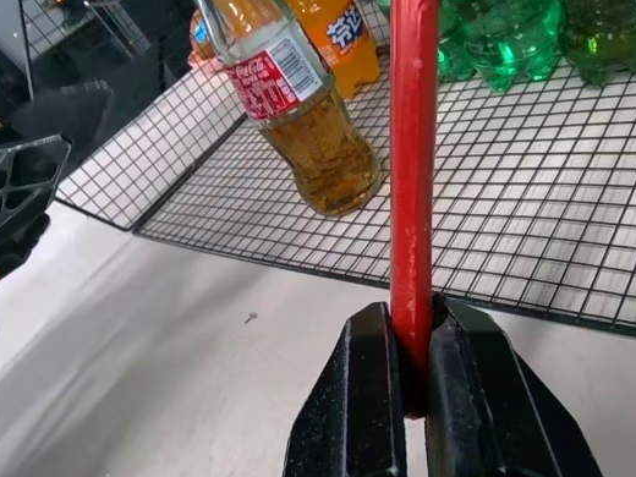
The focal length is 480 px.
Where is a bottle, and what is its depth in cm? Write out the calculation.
Location: (283, 82)
Edge pixels: (245, 109), (324, 66)
Span in pixels = √((324 - 245)² + (109 - 66)²) = 90 px
Physical span ≈ 5.0 cm
Depth = focal length × physical span / span in pixels = 480 × 5.0 / 90 = 26.7 cm
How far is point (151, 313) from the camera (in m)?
0.34
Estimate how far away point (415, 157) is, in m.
0.08
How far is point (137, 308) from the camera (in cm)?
34.8
